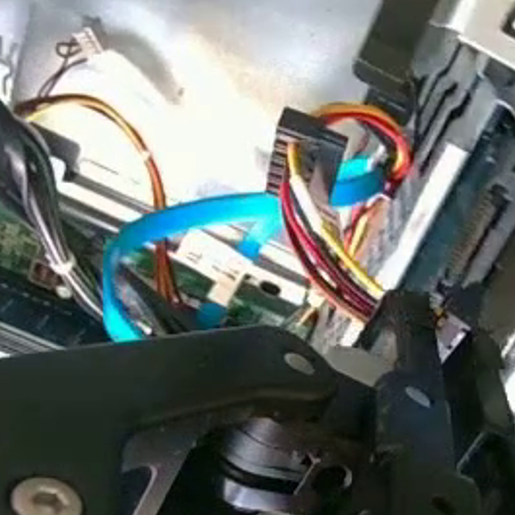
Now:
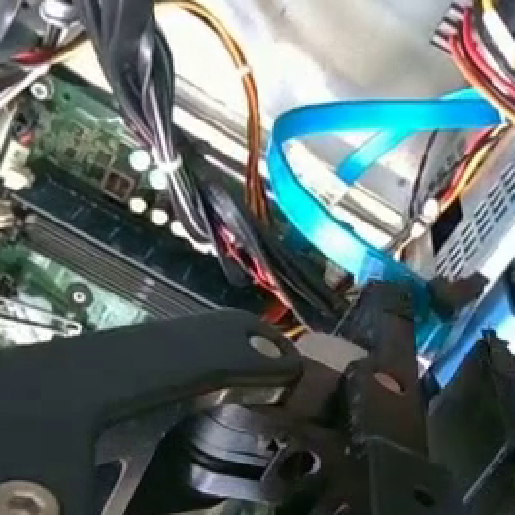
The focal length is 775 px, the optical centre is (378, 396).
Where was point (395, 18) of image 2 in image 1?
[291, 85]
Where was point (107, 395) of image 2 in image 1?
on the gripper
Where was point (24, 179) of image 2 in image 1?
out of view
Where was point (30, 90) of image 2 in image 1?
out of view
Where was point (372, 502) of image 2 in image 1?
on the gripper
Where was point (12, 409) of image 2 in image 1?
on the gripper
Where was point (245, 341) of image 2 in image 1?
on the gripper
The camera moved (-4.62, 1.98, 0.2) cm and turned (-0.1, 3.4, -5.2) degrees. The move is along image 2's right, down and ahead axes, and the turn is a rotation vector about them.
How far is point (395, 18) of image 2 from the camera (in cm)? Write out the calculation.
Match in image 1: (291, 85)
Lens distortion: small
With the camera's turn undone = (291, 85) rotated by (0.1, -3.4, 5.2) degrees = (273, 72)
Parallax in x = 273 - 395 = -122 px
Pixels from centre = 273 - 378 = -105 px
Depth = (focal length * move right - pixels from centre * move ahead) / parallax = (775 * (-4.62) - (-105) * 0.2) / (-122) = (-3580.5 - (-21)) / (-122) = -3559.5 / (-122) = 29.2 cm
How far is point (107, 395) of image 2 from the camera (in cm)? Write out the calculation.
Match in image 1: it moves with the camera, so can't triangulate
Estimated depth: about 8.6 cm
